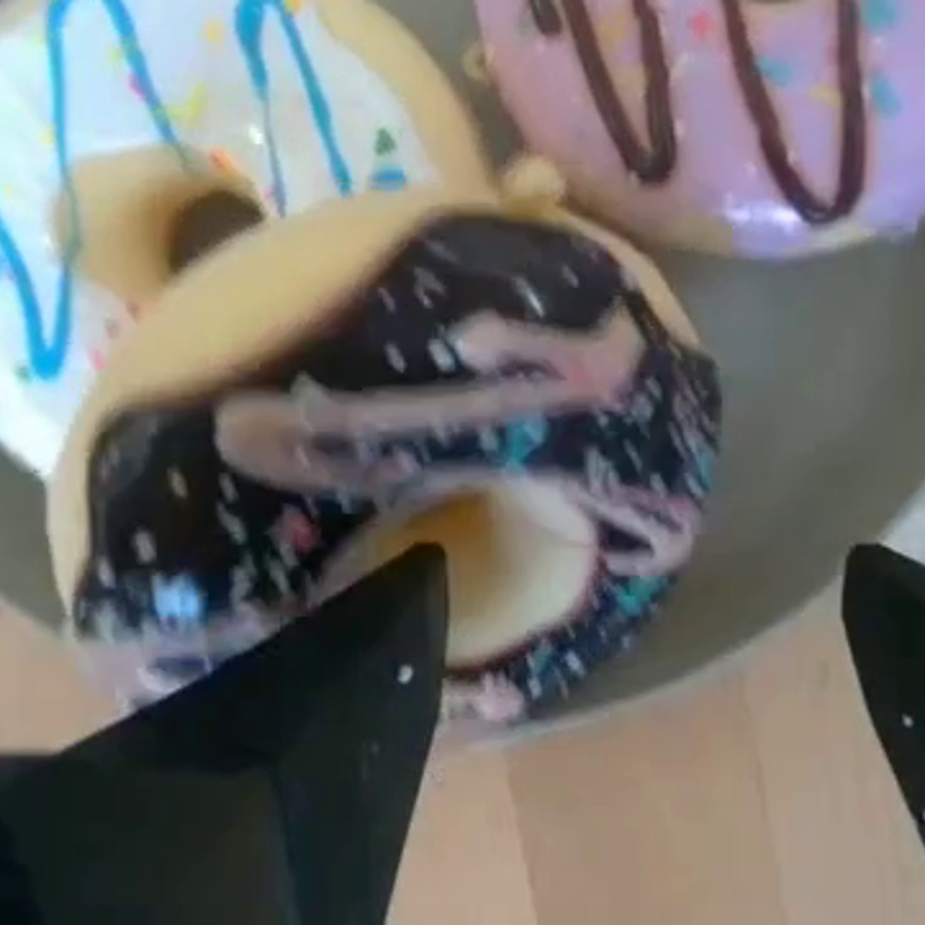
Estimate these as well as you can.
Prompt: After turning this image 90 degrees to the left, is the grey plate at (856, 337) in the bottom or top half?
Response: top

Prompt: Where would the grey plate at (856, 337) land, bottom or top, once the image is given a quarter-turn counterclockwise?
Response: top

